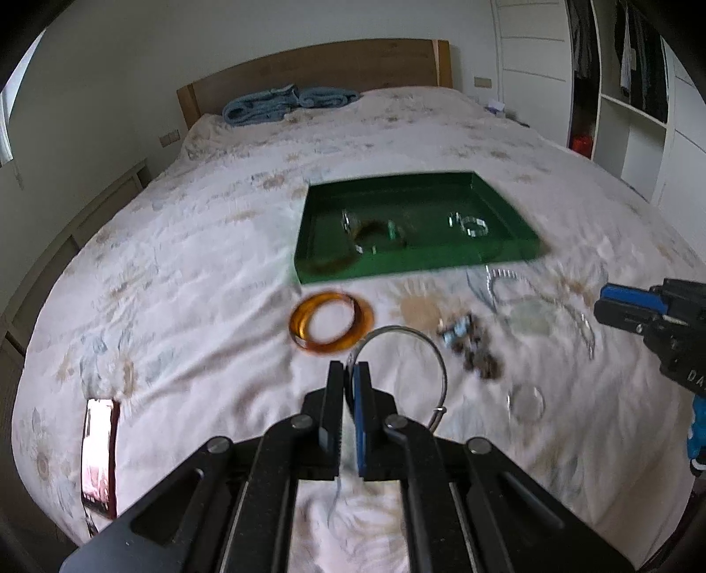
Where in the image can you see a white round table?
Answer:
not in the image
